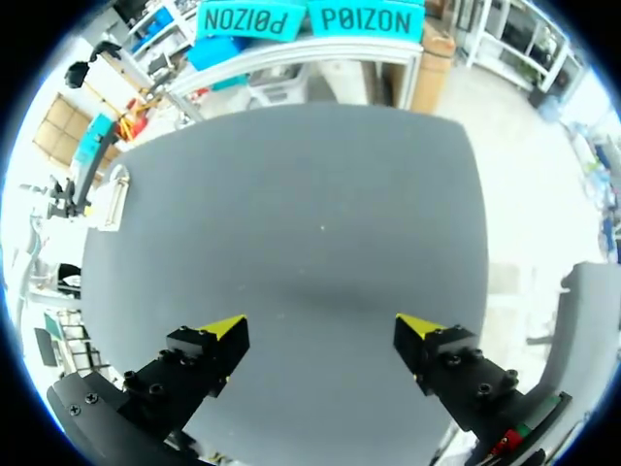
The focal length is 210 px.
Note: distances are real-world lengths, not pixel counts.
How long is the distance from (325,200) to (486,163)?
1329mm

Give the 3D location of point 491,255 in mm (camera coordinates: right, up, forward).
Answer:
(932, -79, 839)

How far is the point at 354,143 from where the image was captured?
0.287 m

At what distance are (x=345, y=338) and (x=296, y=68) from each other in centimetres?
124.9

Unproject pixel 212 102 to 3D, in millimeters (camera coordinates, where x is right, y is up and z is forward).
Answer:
(-1064, 1371, 1484)

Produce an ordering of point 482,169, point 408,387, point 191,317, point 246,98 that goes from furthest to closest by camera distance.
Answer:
point 246,98, point 482,169, point 191,317, point 408,387

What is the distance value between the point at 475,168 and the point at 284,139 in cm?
32.2

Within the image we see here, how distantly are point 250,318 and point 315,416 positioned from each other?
16.8cm

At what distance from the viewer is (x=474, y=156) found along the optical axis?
255mm

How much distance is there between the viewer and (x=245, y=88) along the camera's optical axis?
1356 millimetres

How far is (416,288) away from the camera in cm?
23.0

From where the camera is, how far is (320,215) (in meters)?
0.268

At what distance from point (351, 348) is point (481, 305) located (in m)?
0.188

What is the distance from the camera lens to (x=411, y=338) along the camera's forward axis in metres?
0.088

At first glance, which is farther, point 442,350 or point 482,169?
point 482,169

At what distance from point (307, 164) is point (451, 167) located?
0.224 metres

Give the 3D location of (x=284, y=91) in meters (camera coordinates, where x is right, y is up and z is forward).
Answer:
(-0.196, 0.814, 0.895)

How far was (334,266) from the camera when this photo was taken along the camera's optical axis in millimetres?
251

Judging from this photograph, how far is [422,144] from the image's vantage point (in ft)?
0.892

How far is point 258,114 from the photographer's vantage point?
33.5cm

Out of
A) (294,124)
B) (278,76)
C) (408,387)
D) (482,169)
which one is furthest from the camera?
(482,169)

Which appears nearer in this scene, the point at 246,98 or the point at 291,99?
the point at 291,99

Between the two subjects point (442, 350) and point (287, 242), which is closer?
point (442, 350)
